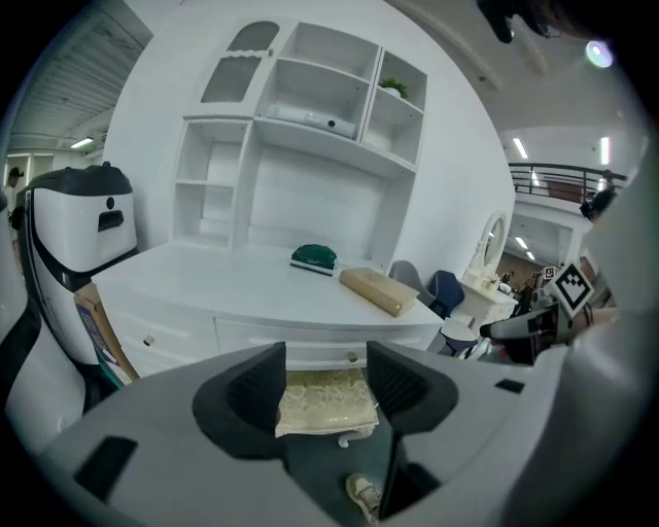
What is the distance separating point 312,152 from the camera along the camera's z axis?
0.679 metres

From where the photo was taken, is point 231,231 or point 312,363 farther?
point 231,231

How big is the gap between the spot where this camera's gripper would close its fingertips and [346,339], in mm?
255

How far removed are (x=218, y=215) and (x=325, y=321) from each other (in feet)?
2.557

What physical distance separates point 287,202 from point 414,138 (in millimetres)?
714

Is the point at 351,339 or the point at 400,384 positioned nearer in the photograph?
the point at 400,384

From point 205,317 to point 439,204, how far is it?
1351 mm

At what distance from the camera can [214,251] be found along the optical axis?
51.2 centimetres

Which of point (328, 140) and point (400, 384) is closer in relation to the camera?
point (400, 384)

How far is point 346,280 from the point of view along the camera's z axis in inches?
19.84

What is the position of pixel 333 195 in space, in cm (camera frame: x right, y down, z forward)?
(2.6, -37.3, 78.8)

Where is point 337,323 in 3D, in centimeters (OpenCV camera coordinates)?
(1.9, 12.4, 31.4)

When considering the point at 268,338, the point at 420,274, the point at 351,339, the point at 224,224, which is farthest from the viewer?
the point at 420,274

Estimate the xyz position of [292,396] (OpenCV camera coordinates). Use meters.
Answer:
(-0.111, 0.417, 0.398)

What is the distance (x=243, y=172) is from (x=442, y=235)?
1.320 m

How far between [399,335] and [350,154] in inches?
28.75

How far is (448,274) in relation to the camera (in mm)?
1162

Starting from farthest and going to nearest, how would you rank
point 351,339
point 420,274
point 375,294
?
point 420,274 → point 375,294 → point 351,339

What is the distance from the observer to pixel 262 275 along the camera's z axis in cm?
44.0

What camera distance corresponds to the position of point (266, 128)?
0.467m

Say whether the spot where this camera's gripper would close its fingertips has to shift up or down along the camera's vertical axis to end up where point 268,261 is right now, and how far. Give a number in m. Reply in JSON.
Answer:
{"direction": "up", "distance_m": 0.064}

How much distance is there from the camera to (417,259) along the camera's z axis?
105.8 centimetres

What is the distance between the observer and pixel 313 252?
55.9cm

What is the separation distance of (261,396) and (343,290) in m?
0.408

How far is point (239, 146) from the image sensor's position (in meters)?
0.606

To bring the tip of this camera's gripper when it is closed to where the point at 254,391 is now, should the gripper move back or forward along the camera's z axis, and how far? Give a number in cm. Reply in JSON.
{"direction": "back", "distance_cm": 4.1}

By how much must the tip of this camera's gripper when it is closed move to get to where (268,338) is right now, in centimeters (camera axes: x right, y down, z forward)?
(-13.1, 9.7, 18.1)
